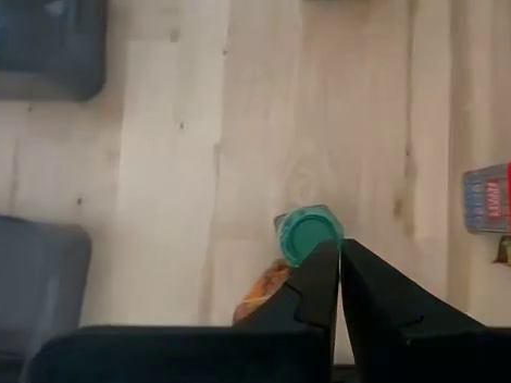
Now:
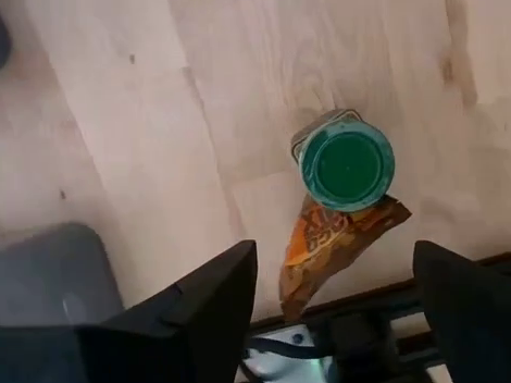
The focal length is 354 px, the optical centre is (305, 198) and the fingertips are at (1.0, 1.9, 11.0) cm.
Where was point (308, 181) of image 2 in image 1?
[282, 241]
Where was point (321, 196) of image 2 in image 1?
[288, 253]
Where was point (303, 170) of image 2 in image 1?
[280, 233]
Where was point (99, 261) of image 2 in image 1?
[83, 263]
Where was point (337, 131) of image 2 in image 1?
[312, 212]
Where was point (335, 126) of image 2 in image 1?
[312, 209]
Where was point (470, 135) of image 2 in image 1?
[405, 256]
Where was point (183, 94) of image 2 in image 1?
[207, 160]
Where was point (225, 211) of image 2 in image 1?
[203, 256]
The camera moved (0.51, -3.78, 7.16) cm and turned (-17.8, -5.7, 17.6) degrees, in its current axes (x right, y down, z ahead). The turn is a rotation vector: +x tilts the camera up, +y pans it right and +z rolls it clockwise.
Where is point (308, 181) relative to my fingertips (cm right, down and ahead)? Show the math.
In image 1: (282, 241)
Lens distortion: small
Without the rotation = (282, 241) rotated by (17.8, 5.7, -17.6) degrees = (314, 131)
Disparity in y = 131 - 181 = -50 px
Pixels from centre = 131 - 198 = -67 px
Depth = (focal length × move down - pixels from centre × move ahead) / disparity = (354 × (-3.78) - (-67) × 7.16) / (-50) = (-1338.12 - (-479.72)) / (-50) = -858.4 / (-50) = 17.2 cm
Right of the camera = (x - centre x) × depth / focal length = (308 - 305) × 17.2 / 354 = 0.1 cm
Down from the camera = (y - centre y) × depth / focal length = (181 - 198) × 17.2 / 354 = -0.8 cm
Offset = (right, down, depth) - fingertips = (0.1, -0.8, 17.2) - (1.0, 1.9, 11.0) = (-0.9, -2.7, 6.2) cm
Between the fingers? no
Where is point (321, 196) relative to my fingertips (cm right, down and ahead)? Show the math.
In image 1: (288, 253)
Lens distortion: small
Without the rotation = (288, 253) rotated by (17.8, 5.7, -17.6) degrees = (324, 141)
Disparity in y = 141 - 196 = -55 px
Pixels from centre = 141 - 198 = -57 px
Depth = (focal length × move down - pixels from centre × move ahead) / disparity = (354 × (-3.78) - (-57) × 7.16) / (-55) = (-1338.12 - (-408.12)) / (-55) = -930 / (-55) = 16.9 cm
Right of the camera = (x - centre x) × depth / focal length = (321 - 305) × 16.9 / 354 = 0.8 cm
Down from the camera = (y - centre y) × depth / focal length = (196 - 198) × 16.9 / 354 = -0.1 cm
Offset = (right, down, depth) - fingertips = (0.8, -0.1, 16.9) - (1.0, 1.9, 11.0) = (-0.2, -2.0, 5.9) cm
Between the fingers? no
